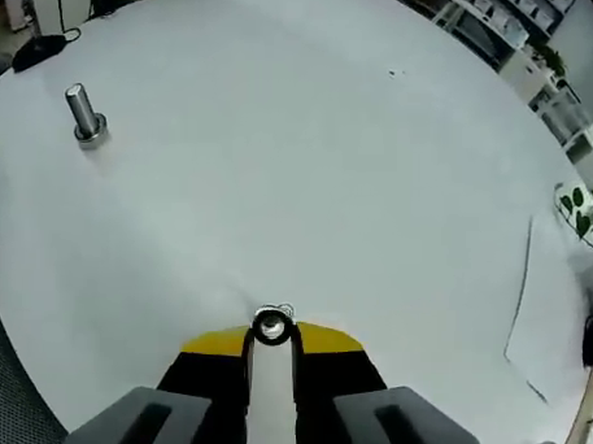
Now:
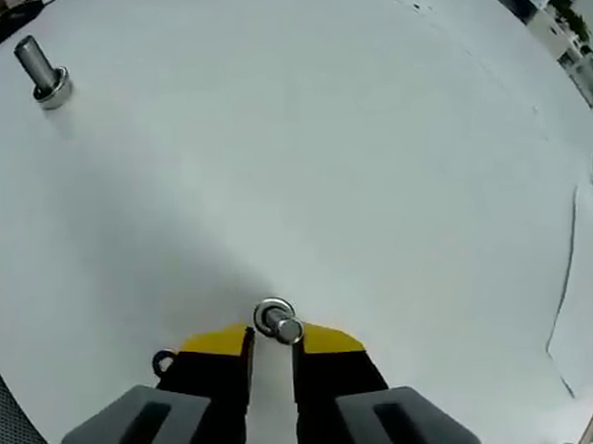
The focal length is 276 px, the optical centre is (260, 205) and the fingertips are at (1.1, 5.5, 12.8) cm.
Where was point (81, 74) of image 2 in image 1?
[114, 121]
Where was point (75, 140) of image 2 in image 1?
[110, 179]
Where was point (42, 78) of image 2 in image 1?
[86, 123]
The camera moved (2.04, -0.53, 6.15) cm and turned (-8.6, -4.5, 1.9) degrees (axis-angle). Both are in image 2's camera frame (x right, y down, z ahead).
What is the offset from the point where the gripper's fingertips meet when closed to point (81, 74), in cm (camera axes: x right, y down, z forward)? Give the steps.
Match in image 1: (114, 121)
Lens distortion: too large to triangulate
Estimated depth ≈ 18.7 cm
Right of the camera ≈ -16.1 cm
Down from the camera ≈ -11.7 cm
Offset = (right, down, depth) − fingertips = (-16.1, -11.7, 18.7) − (1.1, 5.5, 12.8) = (-17.2, -17.2, 5.9) cm
Between the fingers? no
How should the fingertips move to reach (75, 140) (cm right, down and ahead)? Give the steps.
Match in image 1: (110, 179)
Lens distortion: too large to triangulate
Estimated depth ≈ 16.4 cm
Right of the camera ≈ -13.5 cm
Down from the camera ≈ -4.7 cm
Offset = (right, down, depth) − fingertips = (-13.5, -4.7, 16.4) − (1.1, 5.5, 12.8) = (-14.6, -10.2, 3.6) cm
Between the fingers? no
